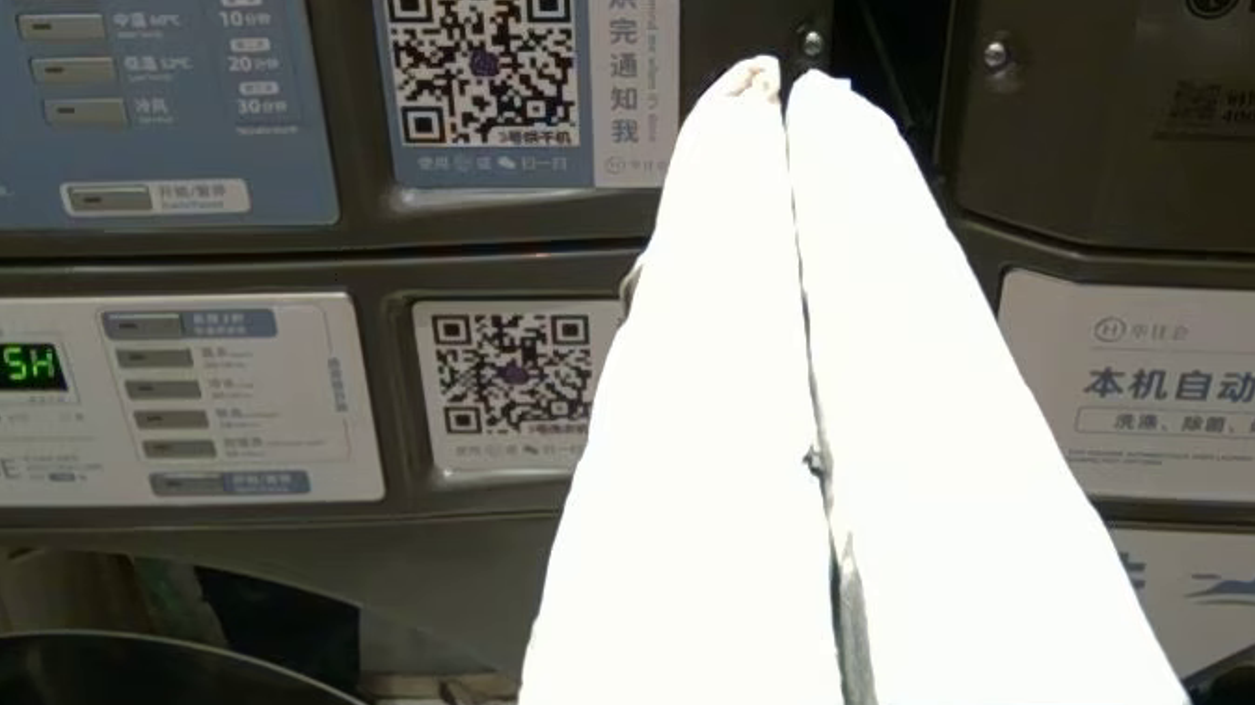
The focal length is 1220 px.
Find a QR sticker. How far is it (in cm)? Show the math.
Location: (485, 32)
Endpoints: (391, 63), (576, 63)
Size in the image = 576 − 391 = 185 px
True size ≈ 6.2 cm
Depth = focal length × true size / size in the image = 1220 × 6.2 / 185 = 40.9 cm
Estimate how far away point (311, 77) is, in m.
0.41
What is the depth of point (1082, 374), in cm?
47.3
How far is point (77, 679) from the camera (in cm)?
60.4
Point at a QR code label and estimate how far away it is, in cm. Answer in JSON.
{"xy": [509, 352], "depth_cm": 47.7}
